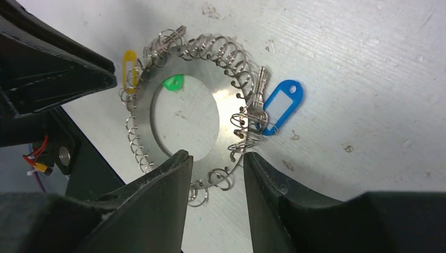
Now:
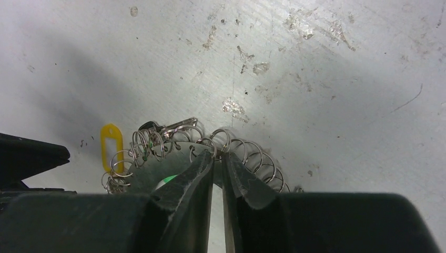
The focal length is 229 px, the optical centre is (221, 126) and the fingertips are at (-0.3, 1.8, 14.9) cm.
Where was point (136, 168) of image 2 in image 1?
[142, 81]
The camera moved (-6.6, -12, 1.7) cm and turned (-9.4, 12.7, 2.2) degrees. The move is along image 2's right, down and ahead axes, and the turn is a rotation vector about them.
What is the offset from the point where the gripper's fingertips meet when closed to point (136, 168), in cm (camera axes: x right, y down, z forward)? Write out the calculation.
Same point in image 1: (142, 81)
Lens distortion: small
Corrected for the turn = (142, 81) rotated by (9.4, -12.7, -2.2) degrees = (70, 37)
Shift in y = 37 - 168 = -131 px
Pixels from centre = 37 - 126 = -89 px
Depth = (focal length × move down - pixels from centre × move ahead) / shift = (229 × (-12) - (-89) × 1.7) / (-131) = (-2748 - (-151.3)) / (-131) = -2596.7 / (-131) = 19.8 cm
Right of the camera = (x - centre x) × depth / focal length = (136 - 221) × 19.8 / 229 = -7.3 cm
Down from the camera = (y - centre y) × depth / focal length = (168 - 126) × 19.8 / 229 = 3.6 cm
From the fingertips = (right, down, depth) - fingertips = (-7.3, 3.6, 19.8) - (-0.3, 1.8, 14.9) = (-7.0, 1.8, 4.9) cm
Between the fingers? no
